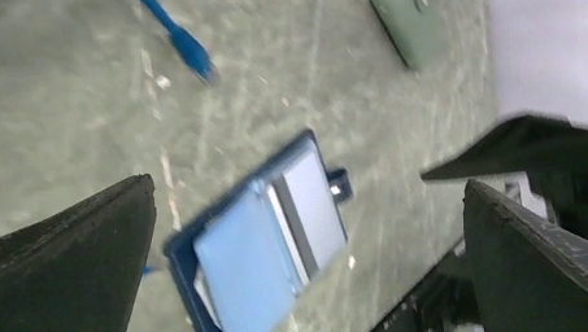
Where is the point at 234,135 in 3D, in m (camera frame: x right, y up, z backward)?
(-0.038, 0.021, -0.372)

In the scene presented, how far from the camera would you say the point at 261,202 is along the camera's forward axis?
382mm

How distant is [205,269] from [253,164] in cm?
8.4

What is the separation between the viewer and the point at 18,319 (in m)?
0.090

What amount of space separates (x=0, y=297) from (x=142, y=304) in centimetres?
24.5

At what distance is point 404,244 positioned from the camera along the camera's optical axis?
566mm

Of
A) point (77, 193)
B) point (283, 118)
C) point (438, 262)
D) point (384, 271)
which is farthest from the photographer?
point (438, 262)

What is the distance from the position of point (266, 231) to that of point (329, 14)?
187 mm

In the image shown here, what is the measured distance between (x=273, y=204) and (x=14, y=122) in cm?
17.5

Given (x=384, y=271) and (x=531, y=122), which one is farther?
(x=384, y=271)

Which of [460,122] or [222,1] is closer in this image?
[222,1]

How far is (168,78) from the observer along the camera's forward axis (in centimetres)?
32.7

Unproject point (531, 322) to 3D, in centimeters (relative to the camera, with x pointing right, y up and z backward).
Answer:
(4.2, -2.8, -9.8)

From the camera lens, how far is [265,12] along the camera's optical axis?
391mm

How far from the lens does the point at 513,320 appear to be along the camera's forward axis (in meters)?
0.108

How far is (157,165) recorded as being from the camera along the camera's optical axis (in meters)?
0.324

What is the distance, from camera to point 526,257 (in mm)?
99

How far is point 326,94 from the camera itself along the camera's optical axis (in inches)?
17.81

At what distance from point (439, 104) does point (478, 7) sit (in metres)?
0.188

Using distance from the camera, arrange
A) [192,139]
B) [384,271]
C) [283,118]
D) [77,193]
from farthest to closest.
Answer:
[384,271], [283,118], [192,139], [77,193]

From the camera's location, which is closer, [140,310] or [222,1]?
[140,310]

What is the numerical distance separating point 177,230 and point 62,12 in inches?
5.35

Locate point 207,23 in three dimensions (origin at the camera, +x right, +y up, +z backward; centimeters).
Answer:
(-5.4, 8.9, -34.9)
